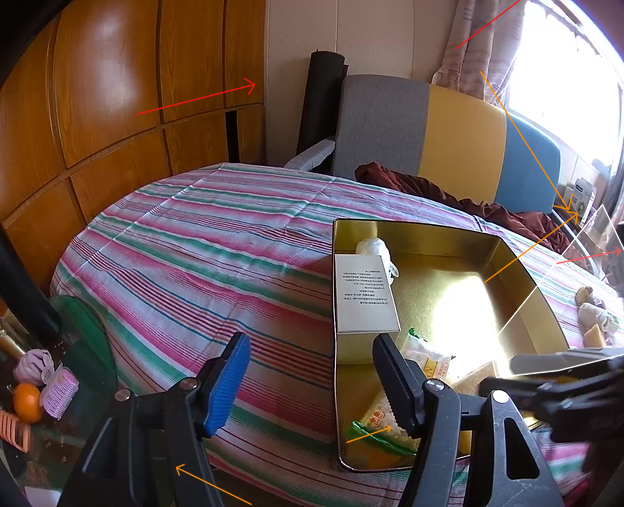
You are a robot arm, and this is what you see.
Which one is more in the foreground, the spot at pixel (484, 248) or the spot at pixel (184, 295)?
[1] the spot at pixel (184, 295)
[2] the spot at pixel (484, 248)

1

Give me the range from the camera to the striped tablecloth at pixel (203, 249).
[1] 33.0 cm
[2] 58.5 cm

1

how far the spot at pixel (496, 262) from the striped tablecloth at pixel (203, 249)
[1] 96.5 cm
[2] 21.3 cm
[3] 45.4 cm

3

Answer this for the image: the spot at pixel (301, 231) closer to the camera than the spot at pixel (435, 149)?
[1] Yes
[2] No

1

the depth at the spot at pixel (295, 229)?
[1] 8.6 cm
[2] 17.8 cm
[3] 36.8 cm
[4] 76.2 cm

3

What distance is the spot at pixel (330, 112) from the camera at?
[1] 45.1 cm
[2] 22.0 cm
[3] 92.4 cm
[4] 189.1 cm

3

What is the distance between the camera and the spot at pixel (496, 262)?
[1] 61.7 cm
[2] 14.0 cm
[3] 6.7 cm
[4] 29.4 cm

4

